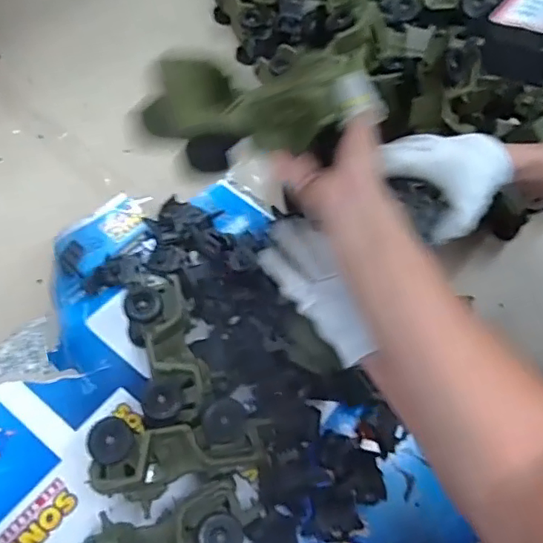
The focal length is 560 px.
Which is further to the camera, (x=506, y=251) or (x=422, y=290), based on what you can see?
(x=506, y=251)

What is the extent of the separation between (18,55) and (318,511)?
0.812 meters

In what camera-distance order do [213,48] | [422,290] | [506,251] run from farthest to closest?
[213,48] → [506,251] → [422,290]

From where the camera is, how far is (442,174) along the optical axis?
20.74 inches

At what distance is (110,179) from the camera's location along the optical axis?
80.5 cm

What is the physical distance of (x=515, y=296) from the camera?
81.0cm

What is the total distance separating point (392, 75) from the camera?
2.636 ft

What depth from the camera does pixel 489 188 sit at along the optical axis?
20.95 inches

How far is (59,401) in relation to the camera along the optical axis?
63.5 cm

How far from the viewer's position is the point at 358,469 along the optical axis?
24.85 inches

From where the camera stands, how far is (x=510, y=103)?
889 millimetres

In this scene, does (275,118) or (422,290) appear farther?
(275,118)

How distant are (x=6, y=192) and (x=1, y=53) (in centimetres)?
27.4

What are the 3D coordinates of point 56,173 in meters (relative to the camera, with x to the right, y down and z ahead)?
(-0.306, -0.139, 0.797)

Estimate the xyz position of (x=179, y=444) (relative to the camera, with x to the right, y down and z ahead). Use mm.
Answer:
(-93, 175, 568)

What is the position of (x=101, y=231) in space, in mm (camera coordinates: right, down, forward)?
(-222, -52, 734)

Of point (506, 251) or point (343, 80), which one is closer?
point (343, 80)

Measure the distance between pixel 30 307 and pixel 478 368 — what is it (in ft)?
1.833

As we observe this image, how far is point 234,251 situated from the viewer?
71.1cm

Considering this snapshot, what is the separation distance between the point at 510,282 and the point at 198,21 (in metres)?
0.694

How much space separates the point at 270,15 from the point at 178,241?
0.438m

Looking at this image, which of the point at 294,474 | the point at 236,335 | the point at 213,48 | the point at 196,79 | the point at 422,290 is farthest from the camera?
the point at 213,48

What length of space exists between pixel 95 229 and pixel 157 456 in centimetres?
31.7
